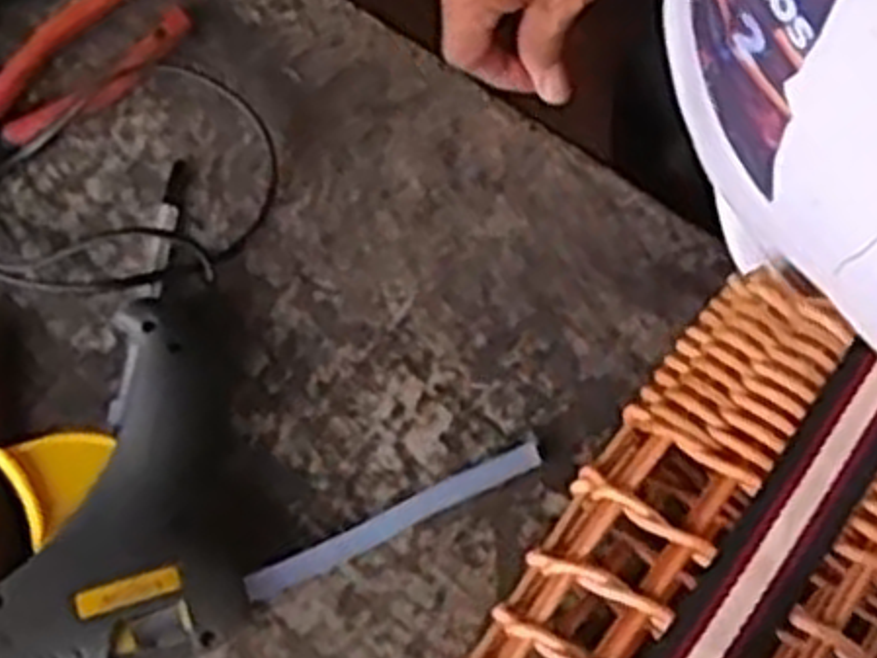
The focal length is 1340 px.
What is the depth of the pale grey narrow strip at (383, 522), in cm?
56.1
